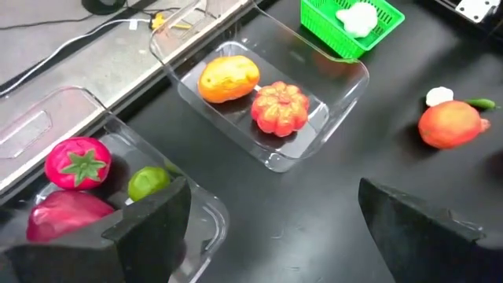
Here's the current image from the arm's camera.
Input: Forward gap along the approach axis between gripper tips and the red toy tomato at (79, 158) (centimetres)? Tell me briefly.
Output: Roughly 18.0 cm.
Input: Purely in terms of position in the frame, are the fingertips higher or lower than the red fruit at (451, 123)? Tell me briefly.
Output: The fingertips are lower in the frame.
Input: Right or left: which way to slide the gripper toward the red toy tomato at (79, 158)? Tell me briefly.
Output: My answer: left.
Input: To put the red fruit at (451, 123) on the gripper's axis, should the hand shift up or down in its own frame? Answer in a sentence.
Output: In the end effector's frame, pointing straight at the red fruit at (451, 123) requires the gripper to move down.
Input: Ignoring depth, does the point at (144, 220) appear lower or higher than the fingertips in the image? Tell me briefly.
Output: The point at (144, 220) is lower in the image.
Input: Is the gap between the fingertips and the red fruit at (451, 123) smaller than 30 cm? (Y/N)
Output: N
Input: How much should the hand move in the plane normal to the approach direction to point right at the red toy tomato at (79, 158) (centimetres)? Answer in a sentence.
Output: Shift 21.8 cm to the left and 6.3 cm down.
